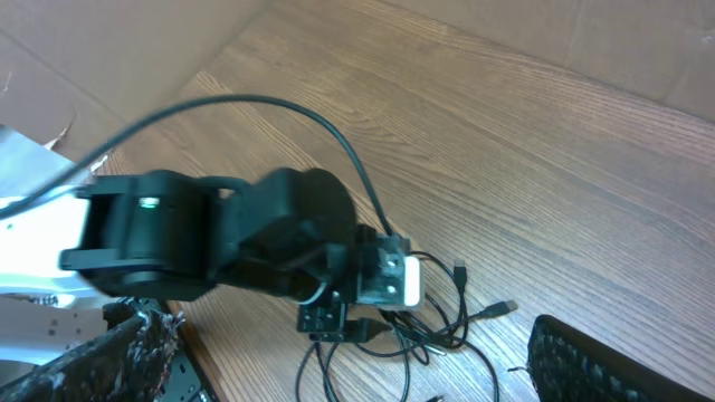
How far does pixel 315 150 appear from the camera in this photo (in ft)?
2.23

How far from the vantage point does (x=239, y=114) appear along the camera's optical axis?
79.6 centimetres

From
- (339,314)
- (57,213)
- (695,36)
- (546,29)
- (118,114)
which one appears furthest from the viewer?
(118,114)

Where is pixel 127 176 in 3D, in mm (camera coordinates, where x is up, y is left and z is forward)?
(15, 151, 240)

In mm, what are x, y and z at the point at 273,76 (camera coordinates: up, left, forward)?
(276, 183, 815)

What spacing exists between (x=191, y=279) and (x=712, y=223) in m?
0.57

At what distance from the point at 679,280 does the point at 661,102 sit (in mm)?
257

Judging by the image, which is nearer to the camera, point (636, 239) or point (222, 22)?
point (636, 239)

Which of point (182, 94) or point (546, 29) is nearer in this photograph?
point (546, 29)

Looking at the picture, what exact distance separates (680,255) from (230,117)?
798mm

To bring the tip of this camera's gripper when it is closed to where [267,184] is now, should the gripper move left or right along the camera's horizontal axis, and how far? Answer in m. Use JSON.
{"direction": "left", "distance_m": 0.056}

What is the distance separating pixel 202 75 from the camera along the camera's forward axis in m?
0.91

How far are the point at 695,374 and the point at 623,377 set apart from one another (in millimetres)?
467

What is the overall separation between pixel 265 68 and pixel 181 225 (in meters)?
0.69

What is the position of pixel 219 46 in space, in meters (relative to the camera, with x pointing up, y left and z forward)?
(0.395, 0.349, 0.935)

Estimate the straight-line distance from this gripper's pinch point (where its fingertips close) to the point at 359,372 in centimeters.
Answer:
43.7

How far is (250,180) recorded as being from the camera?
698mm

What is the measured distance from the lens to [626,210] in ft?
1.53

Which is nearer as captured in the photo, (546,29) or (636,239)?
(636,239)

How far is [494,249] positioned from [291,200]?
0.36 meters

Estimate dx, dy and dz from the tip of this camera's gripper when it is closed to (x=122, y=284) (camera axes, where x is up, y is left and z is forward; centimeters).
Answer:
(-1.8, 14.4, 13.0)

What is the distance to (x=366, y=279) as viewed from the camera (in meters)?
0.33

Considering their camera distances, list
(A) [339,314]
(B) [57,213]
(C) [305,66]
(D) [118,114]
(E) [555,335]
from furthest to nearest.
(D) [118,114], (C) [305,66], (A) [339,314], (B) [57,213], (E) [555,335]

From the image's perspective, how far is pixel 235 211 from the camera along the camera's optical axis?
9.81 inches

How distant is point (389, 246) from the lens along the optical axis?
0.33 metres

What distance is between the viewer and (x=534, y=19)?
1.837 ft

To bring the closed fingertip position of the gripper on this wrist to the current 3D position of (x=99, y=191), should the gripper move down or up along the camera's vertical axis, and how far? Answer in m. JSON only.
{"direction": "up", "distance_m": 0.040}
